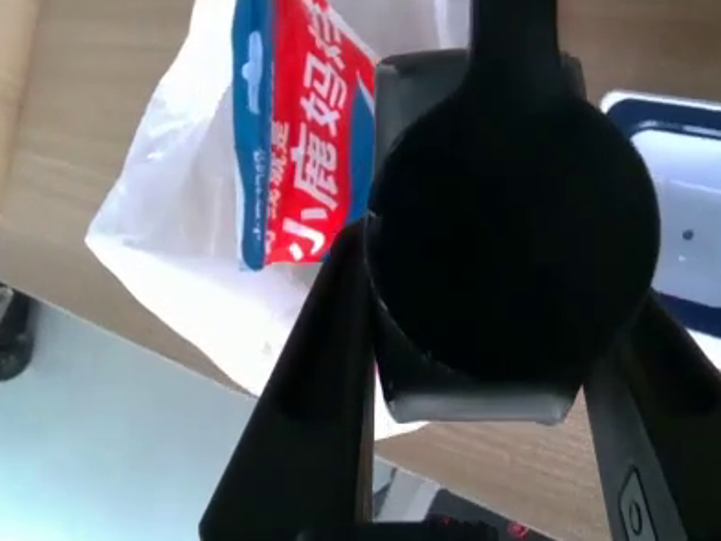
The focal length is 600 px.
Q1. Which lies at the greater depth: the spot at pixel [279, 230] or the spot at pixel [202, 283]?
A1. spot at pixel [202, 283]

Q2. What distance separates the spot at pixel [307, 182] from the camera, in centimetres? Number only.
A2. 29.7

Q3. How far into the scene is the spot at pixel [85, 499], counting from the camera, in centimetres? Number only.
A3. 185.8

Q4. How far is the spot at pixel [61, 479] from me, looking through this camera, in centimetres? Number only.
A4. 193.0

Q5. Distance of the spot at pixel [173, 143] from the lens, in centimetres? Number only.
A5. 38.8

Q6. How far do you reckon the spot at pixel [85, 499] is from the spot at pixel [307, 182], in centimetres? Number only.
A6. 188.8

